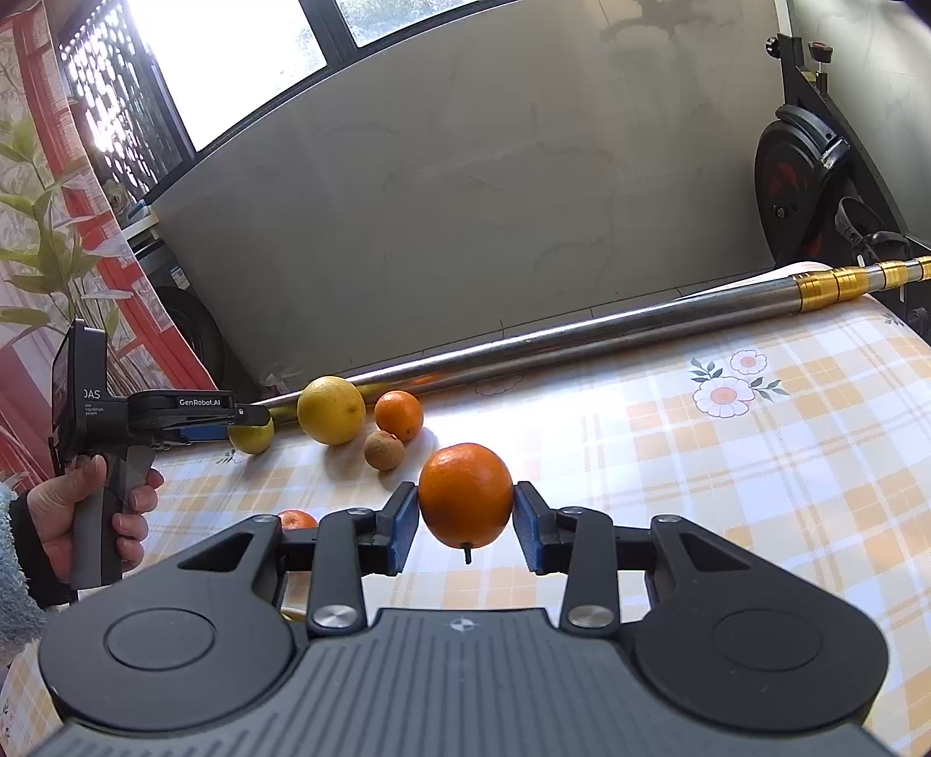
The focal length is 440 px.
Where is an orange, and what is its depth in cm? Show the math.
Position in the image: (466, 495)
Edges: (436, 451), (495, 539)
Apparent size = sqrt((495 - 436)^2 + (539 - 451)^2) = 106 px
Actual size: about 3.4 cm
Depth = focal length * actual size / apparent size = 440 * 3.4 / 106 = 14.1 cm
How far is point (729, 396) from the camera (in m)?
0.230
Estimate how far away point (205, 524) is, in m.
0.325
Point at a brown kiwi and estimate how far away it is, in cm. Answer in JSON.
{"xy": [384, 450], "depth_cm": 28.9}
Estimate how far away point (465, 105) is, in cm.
103.0
